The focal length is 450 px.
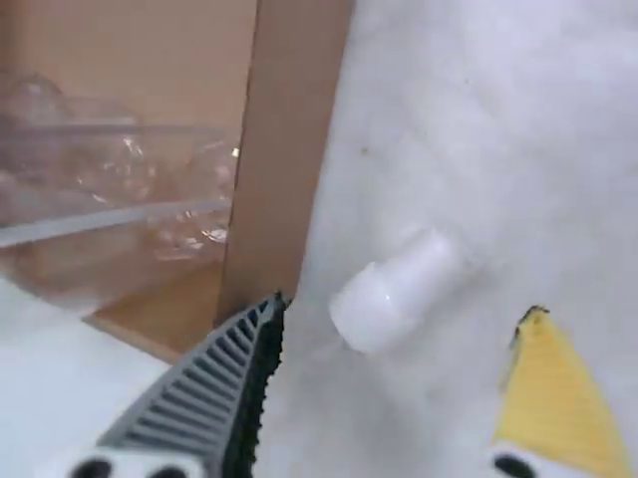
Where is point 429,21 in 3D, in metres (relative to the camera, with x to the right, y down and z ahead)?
(0.030, -0.061, 0.125)

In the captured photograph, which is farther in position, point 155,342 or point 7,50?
point 7,50

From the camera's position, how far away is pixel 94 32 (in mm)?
169

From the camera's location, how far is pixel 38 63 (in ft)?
0.604

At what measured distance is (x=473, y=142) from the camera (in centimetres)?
12.7

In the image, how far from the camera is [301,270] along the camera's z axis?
15.5cm

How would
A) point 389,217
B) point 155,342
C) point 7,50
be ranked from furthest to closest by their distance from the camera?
1. point 7,50
2. point 389,217
3. point 155,342

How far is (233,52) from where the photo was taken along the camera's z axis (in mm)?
149

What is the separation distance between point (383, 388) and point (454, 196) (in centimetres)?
6.9

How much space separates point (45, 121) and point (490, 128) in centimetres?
16.6

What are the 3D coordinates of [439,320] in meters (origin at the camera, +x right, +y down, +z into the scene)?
(0.037, 0.025, 0.141)

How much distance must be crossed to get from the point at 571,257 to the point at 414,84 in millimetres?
65

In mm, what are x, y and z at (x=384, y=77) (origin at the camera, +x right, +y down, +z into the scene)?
(19, -48, 133)

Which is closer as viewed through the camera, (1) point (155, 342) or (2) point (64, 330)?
(1) point (155, 342)

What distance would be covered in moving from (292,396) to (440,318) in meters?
0.065

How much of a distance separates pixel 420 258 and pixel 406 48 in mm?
61

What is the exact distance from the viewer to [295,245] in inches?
5.74

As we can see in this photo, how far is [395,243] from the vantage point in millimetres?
141

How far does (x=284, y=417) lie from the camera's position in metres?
0.171

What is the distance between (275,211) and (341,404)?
0.077m

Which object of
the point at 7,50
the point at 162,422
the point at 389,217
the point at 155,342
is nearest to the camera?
the point at 162,422

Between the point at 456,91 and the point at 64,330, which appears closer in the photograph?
the point at 456,91

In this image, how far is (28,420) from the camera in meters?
0.237
